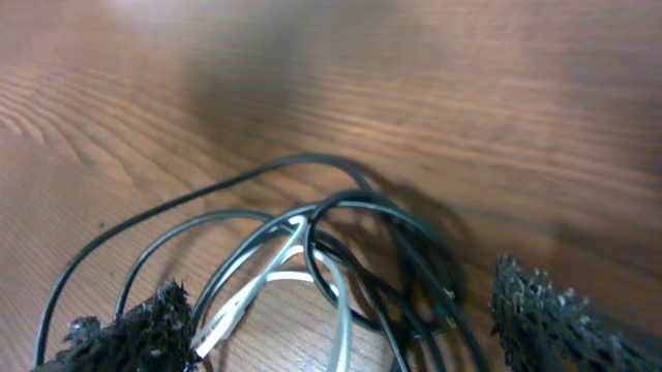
### What's the camera depth reading for the surface at (50, 332) in centimeters?
23.2 cm.

### Is the distance from the camera to the surface at (634, 96) smaller than the distance from the camera to the surface at (44, 348)? Write 1 for yes and 0 for no.
1

### Is the surface at (320, 29) further away from the camera than the surface at (427, 137)? Write 1 for yes and 0 for no.
1

### What is the distance between the camera and the surface at (345, 240) in centimeters?
17.4 cm.

### Work out how far the surface at (71, 36) is from the camera's viewpoint. In centimeters, please.
41.2 cm.

### What's the spatial distance between the surface at (634, 96) and the surface at (50, 332) in centimeters?
36.8 cm.

